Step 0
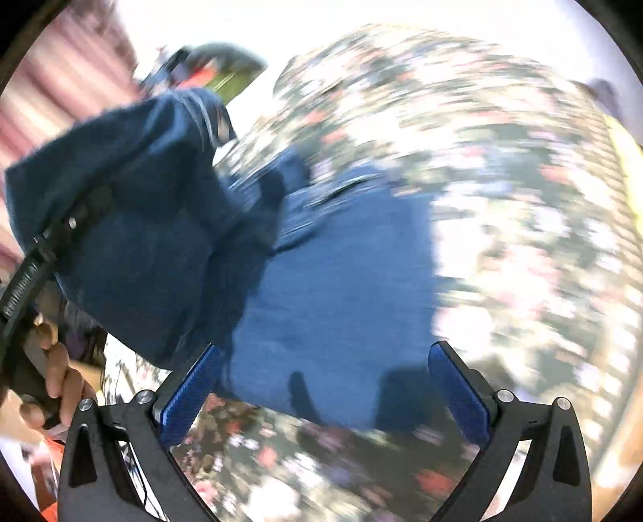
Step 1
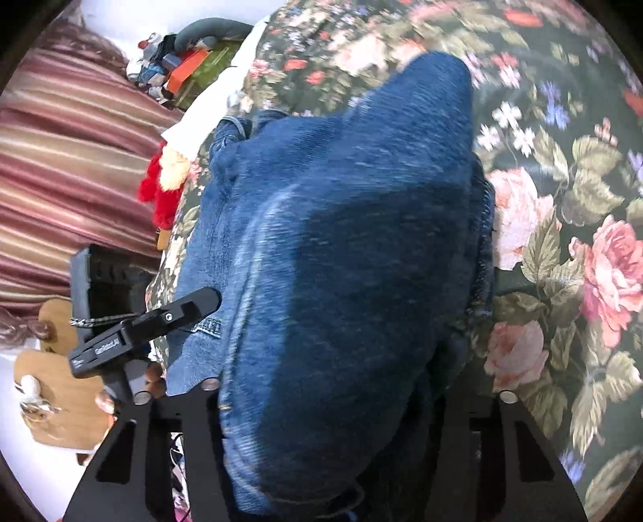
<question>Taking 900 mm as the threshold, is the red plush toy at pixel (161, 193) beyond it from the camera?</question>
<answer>no</answer>
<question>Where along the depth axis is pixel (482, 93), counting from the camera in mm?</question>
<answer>87</answer>
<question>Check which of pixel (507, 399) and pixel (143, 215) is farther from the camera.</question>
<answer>pixel (143, 215)</answer>
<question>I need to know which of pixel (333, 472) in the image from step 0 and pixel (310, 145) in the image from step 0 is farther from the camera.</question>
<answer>pixel (310, 145) in the image from step 0</answer>
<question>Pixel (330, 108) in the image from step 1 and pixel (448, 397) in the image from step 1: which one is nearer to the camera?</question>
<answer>pixel (448, 397) in the image from step 1</answer>
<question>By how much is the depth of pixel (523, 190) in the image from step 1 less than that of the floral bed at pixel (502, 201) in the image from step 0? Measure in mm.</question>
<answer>82</answer>
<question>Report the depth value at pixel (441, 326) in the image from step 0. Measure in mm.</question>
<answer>170</answer>
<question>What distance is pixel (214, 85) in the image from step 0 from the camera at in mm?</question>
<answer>1072</answer>
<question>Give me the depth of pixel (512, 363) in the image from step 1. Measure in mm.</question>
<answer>86</answer>
